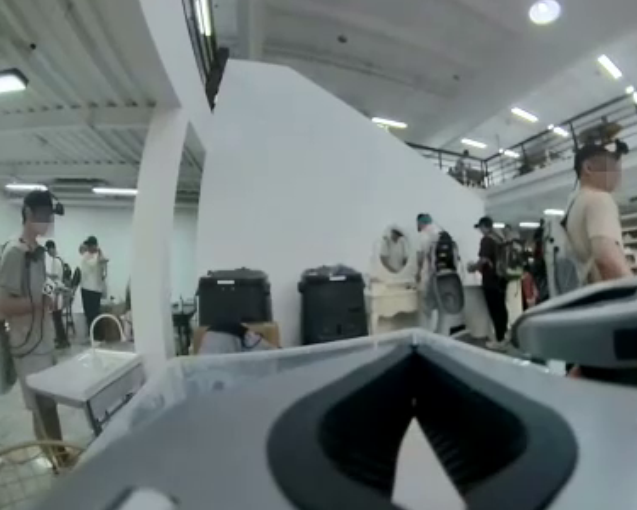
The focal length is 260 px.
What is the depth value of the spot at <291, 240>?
Estimated at 289.3 centimetres.

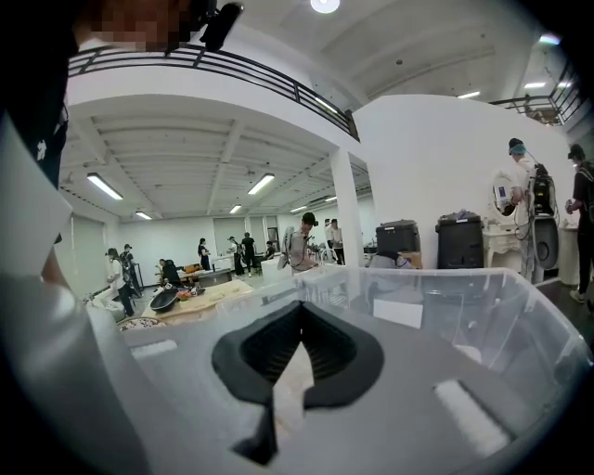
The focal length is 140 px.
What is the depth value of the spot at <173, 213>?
Estimated at 409.3 centimetres.

